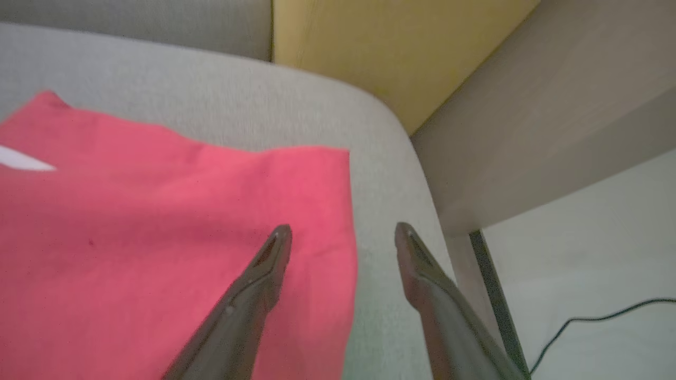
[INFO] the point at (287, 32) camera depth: 37.5 cm
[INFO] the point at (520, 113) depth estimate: 38.3 cm
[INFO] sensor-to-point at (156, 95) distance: 20.9 cm
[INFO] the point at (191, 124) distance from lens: 20.7 cm
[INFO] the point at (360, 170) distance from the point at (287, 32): 26.6 cm
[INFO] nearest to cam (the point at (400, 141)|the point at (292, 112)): the point at (292, 112)
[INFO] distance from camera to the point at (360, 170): 26.2 cm
